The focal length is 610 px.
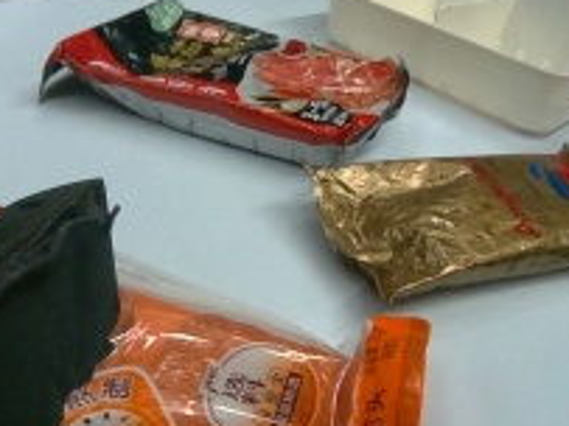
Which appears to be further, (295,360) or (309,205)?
(309,205)

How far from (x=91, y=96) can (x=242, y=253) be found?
167 mm

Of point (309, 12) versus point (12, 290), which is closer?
point (12, 290)

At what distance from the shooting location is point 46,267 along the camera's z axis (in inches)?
2.91

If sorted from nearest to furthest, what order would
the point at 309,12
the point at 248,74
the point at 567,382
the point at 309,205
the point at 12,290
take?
the point at 12,290 < the point at 567,382 < the point at 309,205 < the point at 248,74 < the point at 309,12

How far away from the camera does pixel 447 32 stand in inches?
16.53

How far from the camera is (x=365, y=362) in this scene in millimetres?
204

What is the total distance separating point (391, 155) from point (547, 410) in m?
0.186

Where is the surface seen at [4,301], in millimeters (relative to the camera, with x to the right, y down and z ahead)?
(-29, 9, 67)

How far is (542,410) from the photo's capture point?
221 mm

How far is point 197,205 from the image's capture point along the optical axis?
299 mm

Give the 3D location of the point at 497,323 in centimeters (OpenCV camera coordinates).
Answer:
(9.2, 4.8, 25.7)

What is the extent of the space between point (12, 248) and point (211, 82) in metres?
0.303

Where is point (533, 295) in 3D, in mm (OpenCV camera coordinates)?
(117, 39, 275)

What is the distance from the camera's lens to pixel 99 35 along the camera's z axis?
0.385m

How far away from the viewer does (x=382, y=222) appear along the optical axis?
27.2 centimetres

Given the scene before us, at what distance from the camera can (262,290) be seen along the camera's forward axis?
0.840 feet

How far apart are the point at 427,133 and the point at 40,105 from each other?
0.238 meters

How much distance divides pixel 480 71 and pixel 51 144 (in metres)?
0.282

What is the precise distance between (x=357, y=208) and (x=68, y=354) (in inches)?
8.22

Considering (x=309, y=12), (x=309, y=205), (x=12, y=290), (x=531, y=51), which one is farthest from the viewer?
(x=309, y=12)

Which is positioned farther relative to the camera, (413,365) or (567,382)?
(567,382)

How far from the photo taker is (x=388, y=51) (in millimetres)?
470
